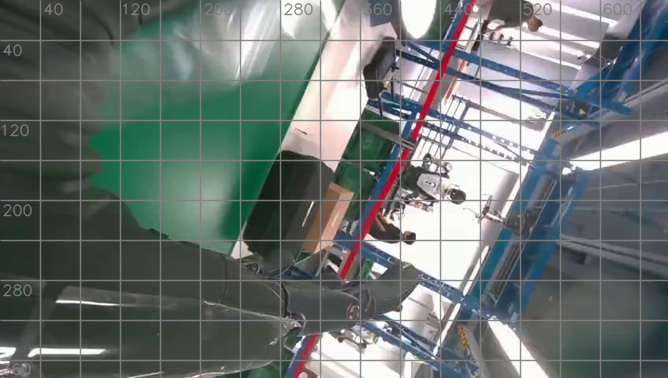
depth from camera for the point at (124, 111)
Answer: around 34.4 cm
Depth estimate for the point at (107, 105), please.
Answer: around 32.6 cm
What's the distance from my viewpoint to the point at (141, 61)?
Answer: around 34.0 cm
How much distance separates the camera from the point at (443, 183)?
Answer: around 379.7 cm
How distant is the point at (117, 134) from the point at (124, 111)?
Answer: around 2.5 cm
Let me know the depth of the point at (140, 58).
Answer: around 33.9 cm
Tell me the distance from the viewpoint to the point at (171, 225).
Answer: around 49.2 cm
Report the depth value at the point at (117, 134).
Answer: around 34.8 cm
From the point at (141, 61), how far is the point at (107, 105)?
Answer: around 5.6 cm
